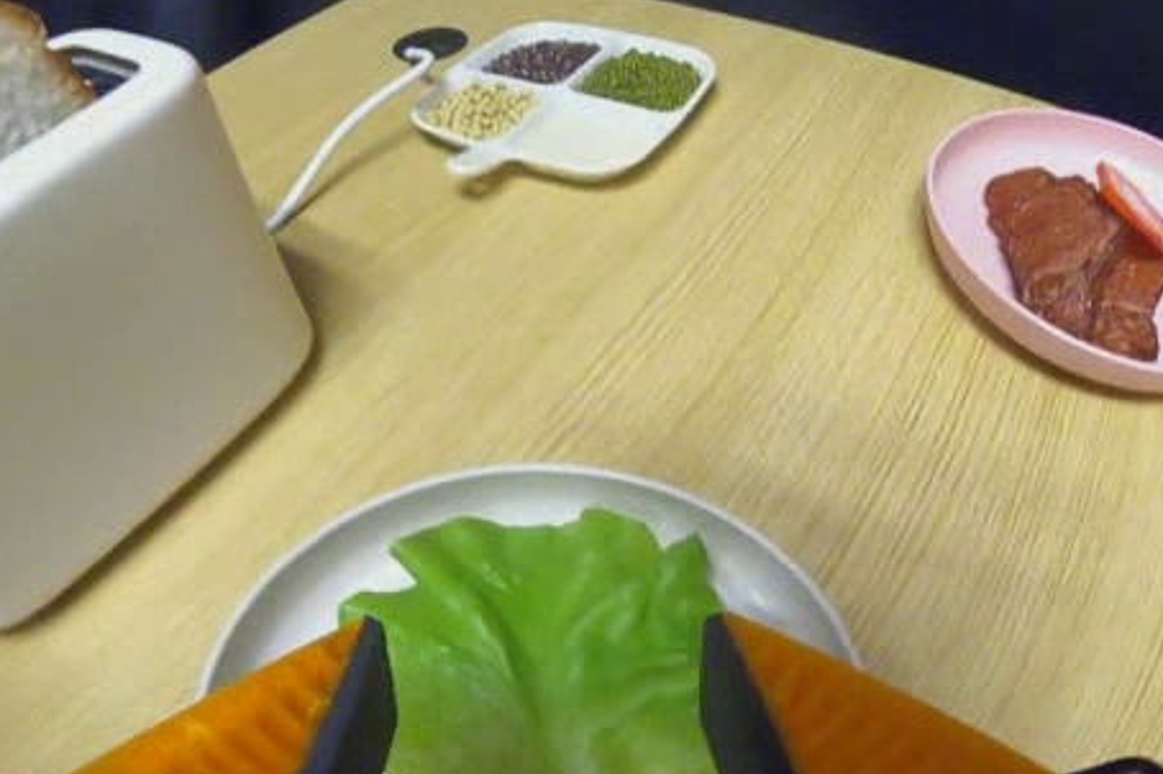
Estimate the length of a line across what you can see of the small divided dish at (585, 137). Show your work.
Physical size ≈ 16.1 cm
Edges: (432, 93), (698, 106)
Size in pixels = √((698 − 432)² + (106 − 93)²) = 266 px
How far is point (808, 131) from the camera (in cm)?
46.0
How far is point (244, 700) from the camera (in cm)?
10.9
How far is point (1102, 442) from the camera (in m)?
0.28
